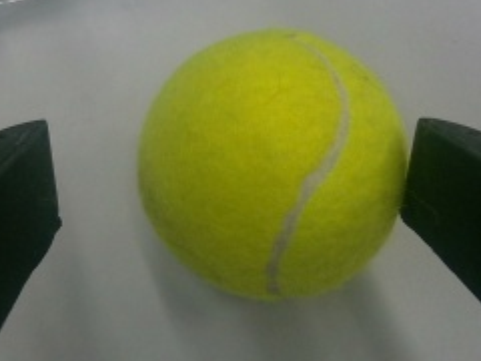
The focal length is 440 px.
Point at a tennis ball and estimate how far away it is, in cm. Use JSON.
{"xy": [273, 153], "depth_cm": 8.7}
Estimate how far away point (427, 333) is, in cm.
12.5
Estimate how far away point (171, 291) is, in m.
0.134
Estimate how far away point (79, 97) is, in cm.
16.1
